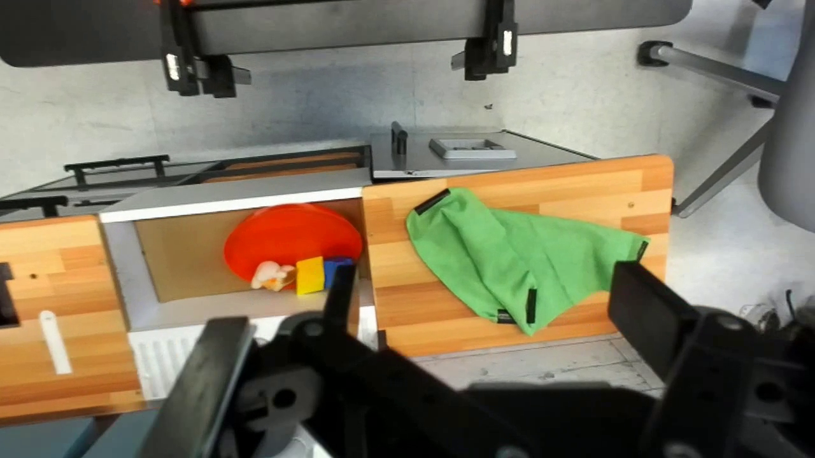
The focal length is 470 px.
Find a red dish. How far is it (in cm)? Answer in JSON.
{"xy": [290, 236], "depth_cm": 65.2}
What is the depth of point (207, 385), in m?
0.093
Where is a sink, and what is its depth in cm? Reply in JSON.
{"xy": [184, 312], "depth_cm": 66.3}
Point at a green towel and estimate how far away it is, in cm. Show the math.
Location: (528, 247)
Opposite edges: (503, 322), (532, 213)
Apparent size = sqrt((532 - 503)^2 + (322 - 213)^2) = 113 px
True size: about 15.3 cm
Distance from the camera = focal length * true size / apparent size = 470 * 15.3 / 113 = 63.6 cm
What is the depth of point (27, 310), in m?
0.618
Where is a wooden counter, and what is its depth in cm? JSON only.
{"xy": [407, 317], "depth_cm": 63.0}
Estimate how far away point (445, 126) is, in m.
1.188
